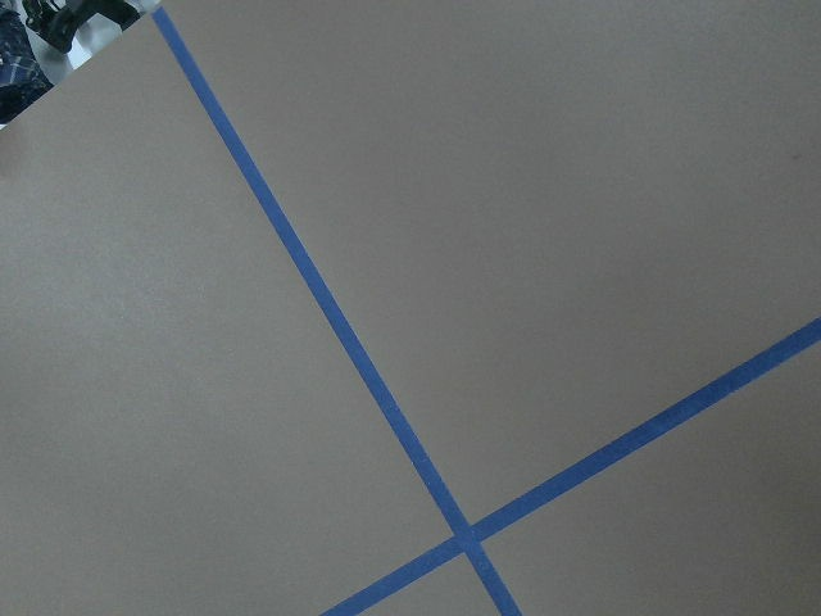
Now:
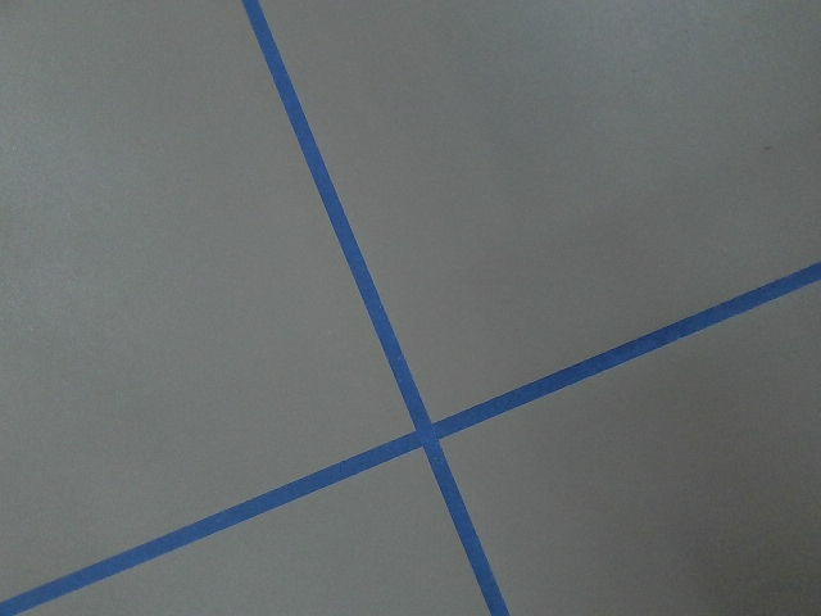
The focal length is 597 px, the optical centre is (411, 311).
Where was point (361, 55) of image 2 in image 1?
[334, 154]
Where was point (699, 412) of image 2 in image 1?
[769, 475]
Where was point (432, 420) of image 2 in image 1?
[470, 522]
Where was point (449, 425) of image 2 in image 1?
[488, 525]
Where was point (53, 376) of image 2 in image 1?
[106, 523]
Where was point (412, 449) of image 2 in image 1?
[454, 556]
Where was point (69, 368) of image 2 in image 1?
[119, 514]
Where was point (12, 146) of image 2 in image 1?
[38, 310]
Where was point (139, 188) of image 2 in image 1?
[151, 328]
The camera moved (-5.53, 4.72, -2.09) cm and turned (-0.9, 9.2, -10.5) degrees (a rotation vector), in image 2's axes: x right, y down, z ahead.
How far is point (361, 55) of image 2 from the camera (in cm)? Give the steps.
In image 1: (334, 154)
Lens distortion: small
Corrected for the turn = (334, 154) rotated by (0.9, -9.2, 10.5) degrees = (266, 118)
Shift in x = 266 - 361 = -95 px
Pixels from centre = 266 - 411 = -145 px
Depth = (focal length * move right - pixels from centre * move ahead) / shift = (597 * (-5.53) - (-145) * (-2.09)) / (-95) = (-3301.41 - 303.05) / (-95) = -3604.46 / (-95) = 37.9 cm
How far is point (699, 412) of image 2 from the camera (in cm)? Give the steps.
In image 1: (769, 475)
Lens distortion: small
Corrected for the turn = (769, 475) rotated by (0.9, -9.2, 10.5) degrees = (617, 503)
Shift in y = 503 - 412 = 91 px
Pixels from centre = 503 - 311 = 192 px
Depth = (focal length * move down - pixels from centre * move ahead) / shift = (597 * 4.72 - 192 * (-2.09)) / 91 = (2817.84 - (-401.28)) / 91 = 3219.12 / 91 = 35.4 cm
